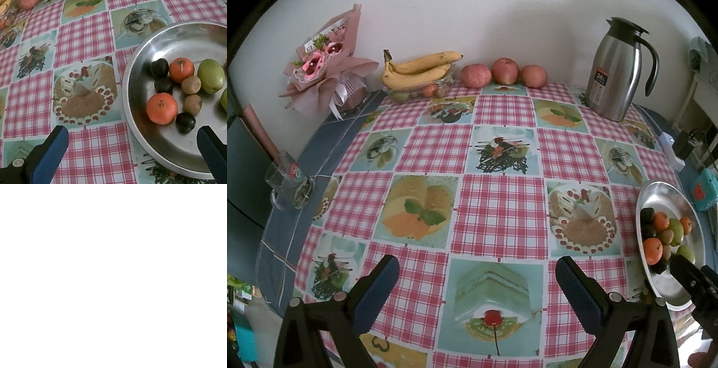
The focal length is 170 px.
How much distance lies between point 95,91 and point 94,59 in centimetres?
6.1

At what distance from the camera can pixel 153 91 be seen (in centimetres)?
23.4

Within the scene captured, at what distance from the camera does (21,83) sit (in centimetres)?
31.9

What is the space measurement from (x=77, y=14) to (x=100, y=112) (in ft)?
0.817

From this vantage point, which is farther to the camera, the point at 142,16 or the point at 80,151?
the point at 142,16

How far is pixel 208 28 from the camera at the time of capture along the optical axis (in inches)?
8.93

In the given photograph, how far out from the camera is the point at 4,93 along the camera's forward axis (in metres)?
0.324

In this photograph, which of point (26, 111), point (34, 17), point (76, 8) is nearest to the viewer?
point (26, 111)

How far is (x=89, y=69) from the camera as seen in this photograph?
0.283m

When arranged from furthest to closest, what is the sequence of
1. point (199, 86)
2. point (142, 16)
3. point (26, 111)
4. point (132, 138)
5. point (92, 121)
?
point (142, 16) > point (26, 111) > point (92, 121) > point (132, 138) > point (199, 86)

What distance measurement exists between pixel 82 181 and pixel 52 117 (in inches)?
4.51

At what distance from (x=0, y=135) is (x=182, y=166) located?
32.5cm

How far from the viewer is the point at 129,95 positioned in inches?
8.31

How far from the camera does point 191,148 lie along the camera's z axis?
0.188 meters

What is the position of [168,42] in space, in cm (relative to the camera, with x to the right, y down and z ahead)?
(8.6, -7.8, 24.8)

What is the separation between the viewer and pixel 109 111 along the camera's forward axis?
0.243 m

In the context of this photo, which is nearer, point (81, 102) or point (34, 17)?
point (81, 102)

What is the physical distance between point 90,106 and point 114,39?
0.437 feet

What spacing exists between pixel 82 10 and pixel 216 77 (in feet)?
1.078

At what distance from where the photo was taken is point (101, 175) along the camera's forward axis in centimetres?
20.4

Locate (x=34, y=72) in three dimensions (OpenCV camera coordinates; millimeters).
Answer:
(-163, -38, 320)

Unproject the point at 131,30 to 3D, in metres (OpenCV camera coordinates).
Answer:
(0.032, -0.116, 0.300)

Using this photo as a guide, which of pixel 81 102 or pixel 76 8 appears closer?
pixel 81 102
